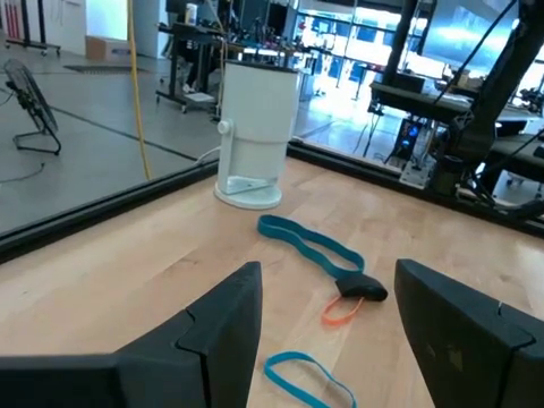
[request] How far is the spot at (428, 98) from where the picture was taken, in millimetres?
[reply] Roughly 1243 millimeters.
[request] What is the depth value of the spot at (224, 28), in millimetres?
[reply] Roughly 3825 millimeters.
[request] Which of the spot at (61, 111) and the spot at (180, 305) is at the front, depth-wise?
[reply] The spot at (180, 305).
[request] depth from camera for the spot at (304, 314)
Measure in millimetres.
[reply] Roughly 352 millimeters.
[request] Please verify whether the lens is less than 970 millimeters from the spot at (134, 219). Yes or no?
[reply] Yes.
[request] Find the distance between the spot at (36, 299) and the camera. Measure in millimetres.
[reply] Roughly 314 millimeters.
